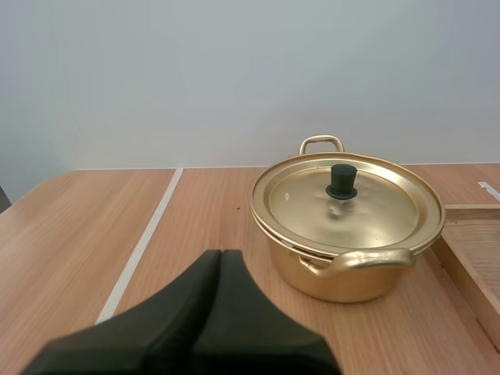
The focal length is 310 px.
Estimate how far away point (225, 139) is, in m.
0.47
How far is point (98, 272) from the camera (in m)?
0.31
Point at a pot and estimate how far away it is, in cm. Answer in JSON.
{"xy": [348, 219], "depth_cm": 24.8}
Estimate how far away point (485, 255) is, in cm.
29.5
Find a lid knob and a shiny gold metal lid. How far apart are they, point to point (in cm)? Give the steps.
Lid knob: at (342, 191), depth ≈ 26.8 cm
Shiny gold metal lid: at (394, 211), depth ≈ 25.8 cm
Offset in the image plane ≈ 4.6 cm
Depth offset = 26.8 − 25.8 = 1.0 cm
Total distance = √(offset in the image plane² + depth offset²) = √(4.6² + 1.0²) = 4.7 cm
